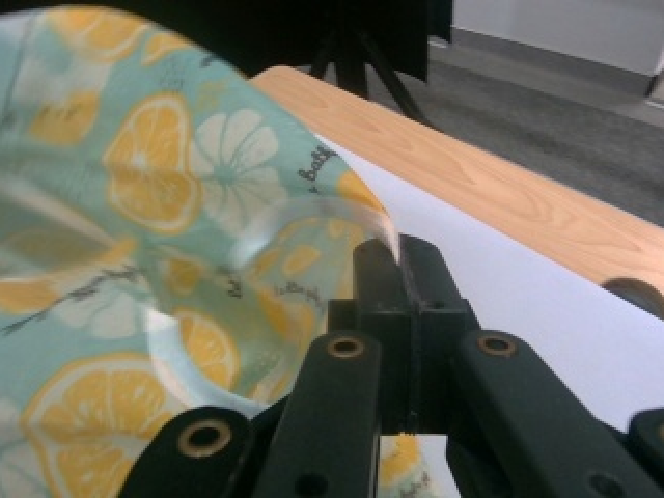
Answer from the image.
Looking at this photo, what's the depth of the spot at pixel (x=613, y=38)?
~1380 mm
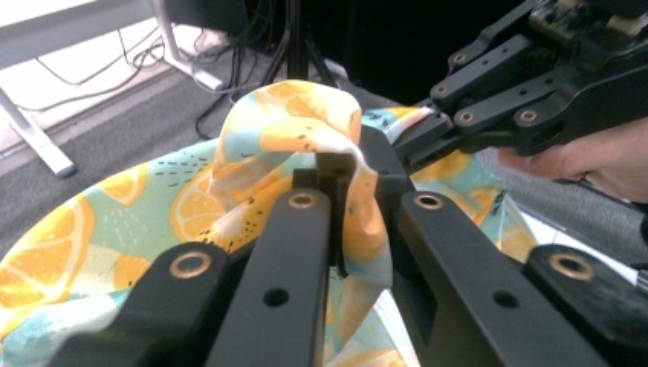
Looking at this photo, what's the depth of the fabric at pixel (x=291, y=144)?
~84 mm
